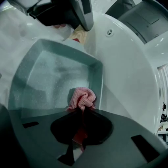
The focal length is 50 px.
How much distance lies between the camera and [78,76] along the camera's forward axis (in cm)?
11.8

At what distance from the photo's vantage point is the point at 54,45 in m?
0.08

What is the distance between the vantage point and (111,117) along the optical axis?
6.3 centimetres

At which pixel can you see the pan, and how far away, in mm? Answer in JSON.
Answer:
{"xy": [45, 75], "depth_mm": 88}

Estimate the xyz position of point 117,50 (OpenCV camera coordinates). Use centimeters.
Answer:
(7.5, -7.4, 8.6)

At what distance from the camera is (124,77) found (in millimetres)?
81

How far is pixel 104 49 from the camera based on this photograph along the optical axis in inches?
4.36

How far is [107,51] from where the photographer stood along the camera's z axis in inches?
4.19

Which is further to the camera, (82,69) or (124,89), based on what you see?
(82,69)

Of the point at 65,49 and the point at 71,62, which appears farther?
the point at 71,62

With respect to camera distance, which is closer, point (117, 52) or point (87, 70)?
point (117, 52)

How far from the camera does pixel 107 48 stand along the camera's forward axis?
10.5 cm

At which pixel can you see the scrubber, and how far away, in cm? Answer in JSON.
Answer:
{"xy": [81, 98], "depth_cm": 11.0}

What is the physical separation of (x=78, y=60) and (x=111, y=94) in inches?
4.46

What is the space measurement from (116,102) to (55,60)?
166mm

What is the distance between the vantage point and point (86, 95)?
112 mm

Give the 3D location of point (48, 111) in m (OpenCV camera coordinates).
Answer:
(-0.073, 0.057, 0.082)

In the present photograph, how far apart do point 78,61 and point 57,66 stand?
52mm

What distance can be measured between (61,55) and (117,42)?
0.14 meters
